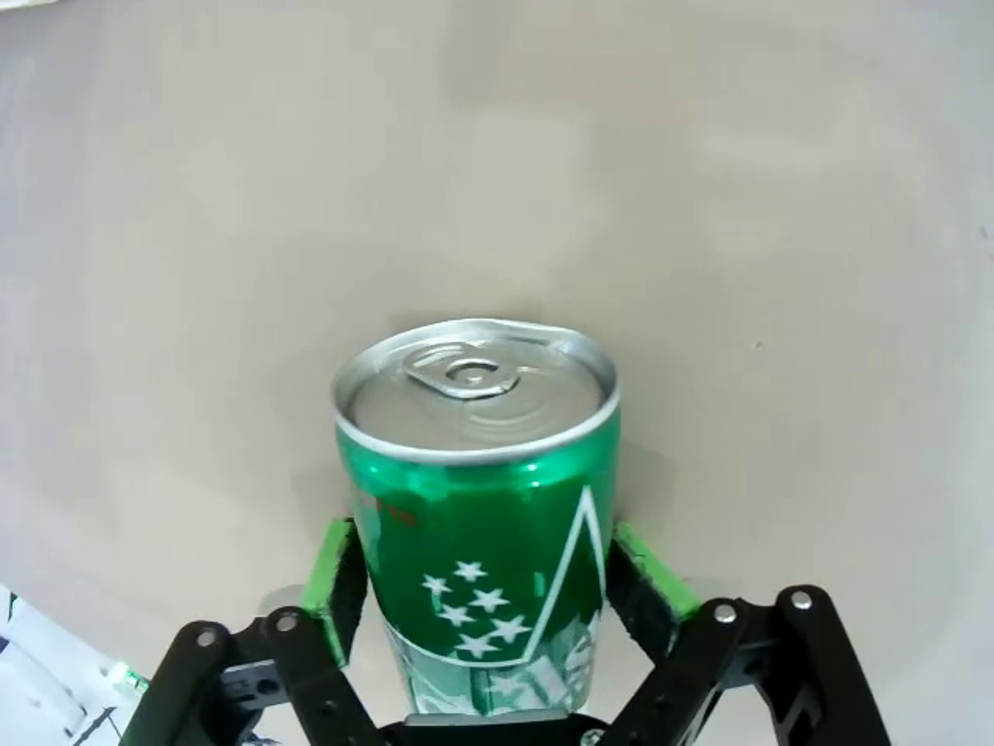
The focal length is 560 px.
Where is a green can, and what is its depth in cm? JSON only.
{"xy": [477, 423], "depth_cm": 9.1}
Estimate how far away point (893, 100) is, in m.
0.08
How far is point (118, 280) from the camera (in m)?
0.13
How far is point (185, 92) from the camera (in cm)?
10.4
